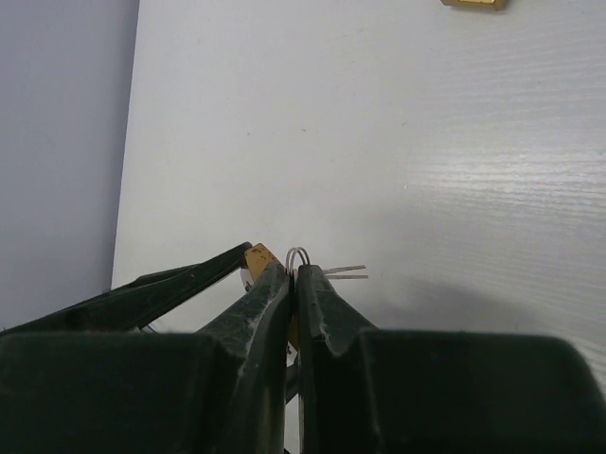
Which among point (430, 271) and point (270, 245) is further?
point (270, 245)

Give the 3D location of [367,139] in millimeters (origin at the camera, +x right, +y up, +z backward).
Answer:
(54, 68, -297)

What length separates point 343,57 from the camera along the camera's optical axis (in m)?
0.320

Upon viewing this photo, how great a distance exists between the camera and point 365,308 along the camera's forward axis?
29.0 cm

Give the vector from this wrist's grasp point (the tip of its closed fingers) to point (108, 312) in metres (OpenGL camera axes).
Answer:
(-0.076, -0.017, -0.002)

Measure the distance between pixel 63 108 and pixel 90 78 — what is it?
7.4cm

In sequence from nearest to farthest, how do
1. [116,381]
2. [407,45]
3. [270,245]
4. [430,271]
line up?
[116,381], [430,271], [407,45], [270,245]

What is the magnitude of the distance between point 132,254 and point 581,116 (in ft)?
2.144

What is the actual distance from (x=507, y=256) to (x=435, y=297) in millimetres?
53

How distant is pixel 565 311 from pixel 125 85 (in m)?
0.792

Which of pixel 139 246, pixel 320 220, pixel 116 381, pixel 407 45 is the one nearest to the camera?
pixel 116 381

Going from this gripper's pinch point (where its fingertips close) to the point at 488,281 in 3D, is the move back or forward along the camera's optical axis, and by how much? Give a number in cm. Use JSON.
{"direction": "forward", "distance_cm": 7.6}

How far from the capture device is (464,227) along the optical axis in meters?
0.237

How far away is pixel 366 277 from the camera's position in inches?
11.41

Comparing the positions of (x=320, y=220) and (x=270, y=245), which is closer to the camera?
(x=320, y=220)

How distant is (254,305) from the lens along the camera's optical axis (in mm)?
95

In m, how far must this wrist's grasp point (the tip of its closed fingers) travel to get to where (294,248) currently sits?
0.201

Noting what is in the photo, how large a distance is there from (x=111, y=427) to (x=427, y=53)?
290 millimetres

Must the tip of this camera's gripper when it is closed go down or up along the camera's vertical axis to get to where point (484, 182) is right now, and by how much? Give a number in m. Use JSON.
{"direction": "up", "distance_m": 0.045}

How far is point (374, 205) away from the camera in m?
0.289

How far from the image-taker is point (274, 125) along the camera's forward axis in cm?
38.4

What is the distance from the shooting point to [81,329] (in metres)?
0.146

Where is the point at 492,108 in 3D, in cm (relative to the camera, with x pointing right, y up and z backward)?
(11.9, 7.2, -22.8)

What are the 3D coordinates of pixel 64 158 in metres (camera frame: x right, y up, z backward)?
(-0.436, 0.122, -0.680)

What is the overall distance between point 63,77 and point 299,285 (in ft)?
2.445

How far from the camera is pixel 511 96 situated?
22.1 cm

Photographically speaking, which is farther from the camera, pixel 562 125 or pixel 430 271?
pixel 430 271
